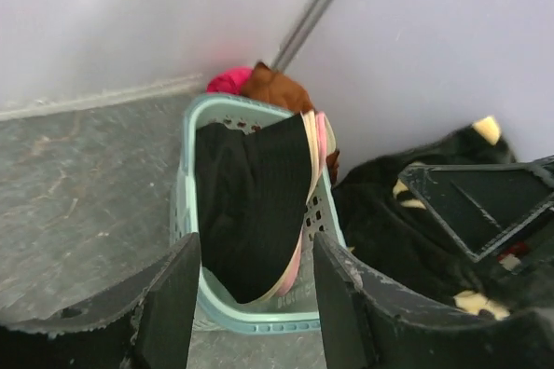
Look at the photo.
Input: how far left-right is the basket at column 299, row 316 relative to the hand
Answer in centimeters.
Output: Right 4.2 cm.
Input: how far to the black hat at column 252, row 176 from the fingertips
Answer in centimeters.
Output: 26.2 cm.
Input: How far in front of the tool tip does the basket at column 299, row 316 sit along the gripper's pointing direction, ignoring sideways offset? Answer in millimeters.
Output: 56 mm.
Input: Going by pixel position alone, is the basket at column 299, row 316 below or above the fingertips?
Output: Below.
